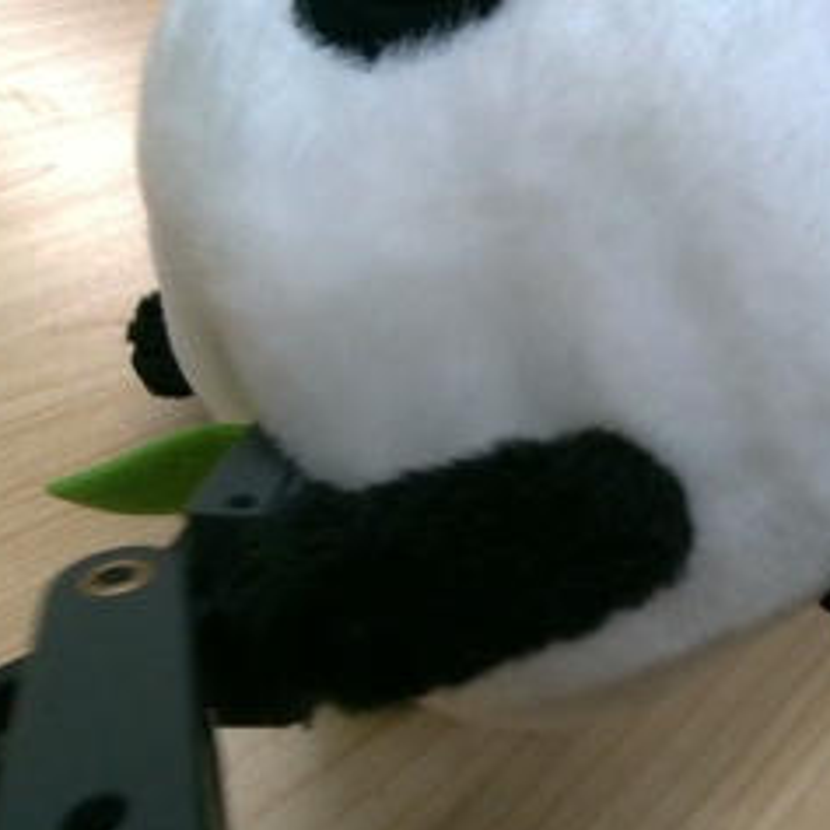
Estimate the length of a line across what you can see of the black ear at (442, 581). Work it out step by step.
Real size ≈ 2.5 cm
Opposite edges: (419, 472), (464, 681)
Size in pixels = √((464 - 419)² + (681 - 472)²) = 214 px
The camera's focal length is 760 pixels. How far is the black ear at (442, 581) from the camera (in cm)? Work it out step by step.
Distance = focal length · real size / size in pixels = 760 · 2.5 / 214 = 8.9 cm
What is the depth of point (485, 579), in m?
0.087
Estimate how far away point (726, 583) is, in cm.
9.1
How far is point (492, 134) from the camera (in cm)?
8.0
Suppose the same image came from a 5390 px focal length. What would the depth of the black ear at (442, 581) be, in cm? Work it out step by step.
Distance = focal length · real size / size in pixels = 5390 · 2.5 / 214 = 63.0 cm
